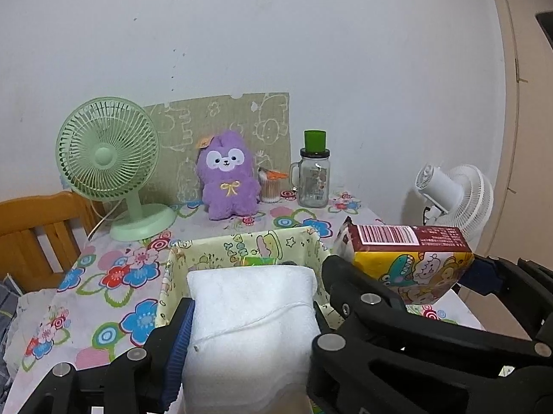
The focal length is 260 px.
### A person facing toward the camera: which side of the plush is the green fan on for them, right or left?
right

### Pushed sideways the long way to the frame's border, which border does the green fan hit, left or right?
right

### Rebuilding this photo as paper cutout layers, should the plush be placed behind the green fan?
yes

